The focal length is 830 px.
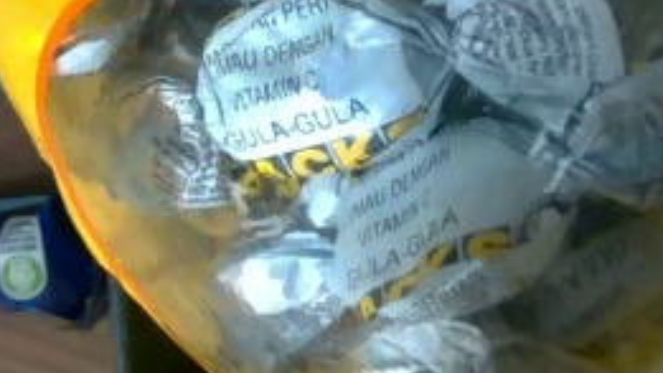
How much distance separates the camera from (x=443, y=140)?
0.081m

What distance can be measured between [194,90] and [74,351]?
169mm

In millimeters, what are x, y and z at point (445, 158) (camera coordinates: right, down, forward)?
(11, -3, 81)

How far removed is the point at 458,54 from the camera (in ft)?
0.261

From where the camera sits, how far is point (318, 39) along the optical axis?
0.267 feet

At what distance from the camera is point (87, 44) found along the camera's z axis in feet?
0.292

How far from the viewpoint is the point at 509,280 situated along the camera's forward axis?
0.260 ft

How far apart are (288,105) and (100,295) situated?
0.432 feet

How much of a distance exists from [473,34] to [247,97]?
2.3 centimetres

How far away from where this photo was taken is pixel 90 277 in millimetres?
196

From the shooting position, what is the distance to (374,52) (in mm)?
81

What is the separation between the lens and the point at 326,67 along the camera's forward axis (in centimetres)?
8.2

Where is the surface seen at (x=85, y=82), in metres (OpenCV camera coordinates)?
(-0.025, -0.011, 0.091)

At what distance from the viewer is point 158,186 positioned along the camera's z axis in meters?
0.091

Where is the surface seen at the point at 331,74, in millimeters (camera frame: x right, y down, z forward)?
(0, -11, 82)
